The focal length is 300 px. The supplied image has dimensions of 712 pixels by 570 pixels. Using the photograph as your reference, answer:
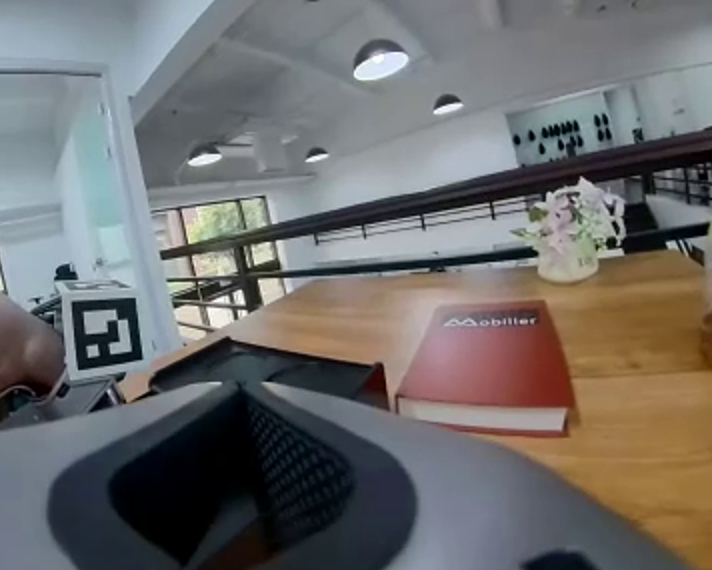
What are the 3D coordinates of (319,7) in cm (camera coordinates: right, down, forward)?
(-20.0, -353.0, 297.2)

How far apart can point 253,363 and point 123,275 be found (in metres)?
2.088

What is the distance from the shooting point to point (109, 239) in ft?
5.721

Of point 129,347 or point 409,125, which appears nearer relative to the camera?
point 129,347

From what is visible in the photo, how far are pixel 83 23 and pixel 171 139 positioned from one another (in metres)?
3.740

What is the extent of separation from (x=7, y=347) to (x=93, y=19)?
271.1 centimetres

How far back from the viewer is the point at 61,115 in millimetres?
1360

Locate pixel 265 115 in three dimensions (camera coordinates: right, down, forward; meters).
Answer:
(-1.720, -3.546, 5.478)

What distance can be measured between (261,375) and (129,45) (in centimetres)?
266.5

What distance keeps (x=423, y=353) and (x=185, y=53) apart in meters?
2.019

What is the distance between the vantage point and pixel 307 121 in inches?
259.52

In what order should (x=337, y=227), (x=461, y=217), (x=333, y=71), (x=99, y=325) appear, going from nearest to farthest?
(x=99, y=325), (x=337, y=227), (x=333, y=71), (x=461, y=217)

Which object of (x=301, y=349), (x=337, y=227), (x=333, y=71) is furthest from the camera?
(x=333, y=71)

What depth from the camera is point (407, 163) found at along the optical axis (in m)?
6.999

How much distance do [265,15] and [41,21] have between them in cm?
271.5

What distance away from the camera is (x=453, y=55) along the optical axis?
5.402m

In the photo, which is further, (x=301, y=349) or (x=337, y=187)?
(x=337, y=187)

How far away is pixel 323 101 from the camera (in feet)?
19.657

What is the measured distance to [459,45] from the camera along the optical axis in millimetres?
5070

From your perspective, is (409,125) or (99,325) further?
(409,125)

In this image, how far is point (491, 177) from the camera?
90.6 centimetres

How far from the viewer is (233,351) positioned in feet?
1.326

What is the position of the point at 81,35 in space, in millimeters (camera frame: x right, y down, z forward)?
(-1785, -1762, 1064)
